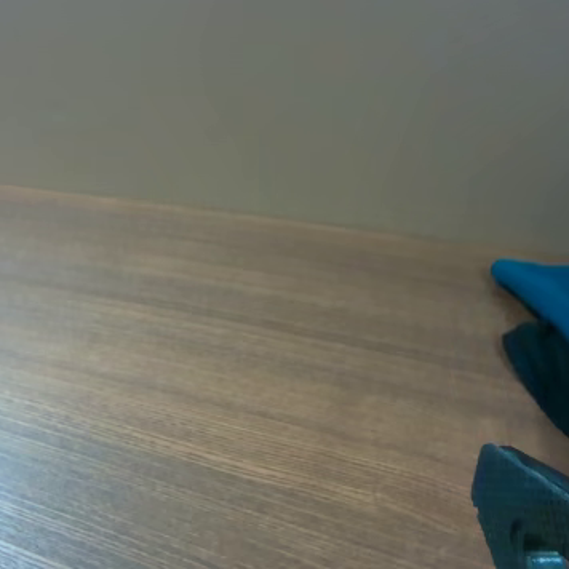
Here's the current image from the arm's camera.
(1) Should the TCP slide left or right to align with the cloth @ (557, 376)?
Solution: right
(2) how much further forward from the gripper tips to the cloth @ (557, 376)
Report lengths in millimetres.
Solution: 238 millimetres
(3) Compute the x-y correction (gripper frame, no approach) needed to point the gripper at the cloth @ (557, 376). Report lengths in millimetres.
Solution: right: 228 millimetres, down: 146 millimetres
